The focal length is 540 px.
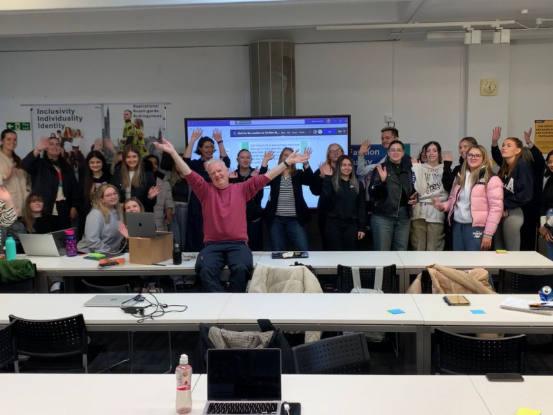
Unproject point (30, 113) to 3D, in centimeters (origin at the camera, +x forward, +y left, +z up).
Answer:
(803, 367, 141)

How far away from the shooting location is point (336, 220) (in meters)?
5.83

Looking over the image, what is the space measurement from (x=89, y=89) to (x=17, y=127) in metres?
1.26

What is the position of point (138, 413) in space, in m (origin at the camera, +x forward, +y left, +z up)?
(2.18, 0.56, -0.84)

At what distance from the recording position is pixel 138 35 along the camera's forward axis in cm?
778

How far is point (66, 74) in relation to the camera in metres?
7.95

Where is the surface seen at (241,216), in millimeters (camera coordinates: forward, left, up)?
(4824, 317, -84)

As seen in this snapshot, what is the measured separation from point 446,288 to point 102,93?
600 centimetres

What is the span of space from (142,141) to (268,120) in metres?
2.00

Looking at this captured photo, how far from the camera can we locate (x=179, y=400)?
216cm

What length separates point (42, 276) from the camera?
4703mm

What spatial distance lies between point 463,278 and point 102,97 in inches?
238

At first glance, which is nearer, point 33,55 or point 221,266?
point 221,266

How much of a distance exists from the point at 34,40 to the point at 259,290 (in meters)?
6.03

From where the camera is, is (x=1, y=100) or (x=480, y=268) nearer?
(x=480, y=268)

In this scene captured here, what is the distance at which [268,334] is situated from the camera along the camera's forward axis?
9.06 ft

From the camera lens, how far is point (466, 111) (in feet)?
24.7

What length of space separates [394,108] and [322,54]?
1283mm

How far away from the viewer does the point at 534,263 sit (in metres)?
4.55

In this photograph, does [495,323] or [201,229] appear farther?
[201,229]

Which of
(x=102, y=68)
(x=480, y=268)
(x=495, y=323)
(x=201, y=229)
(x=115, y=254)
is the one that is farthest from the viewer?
(x=102, y=68)

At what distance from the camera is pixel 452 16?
6.79 metres

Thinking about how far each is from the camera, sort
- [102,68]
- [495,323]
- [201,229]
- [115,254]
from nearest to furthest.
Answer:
[495,323] < [115,254] < [201,229] < [102,68]
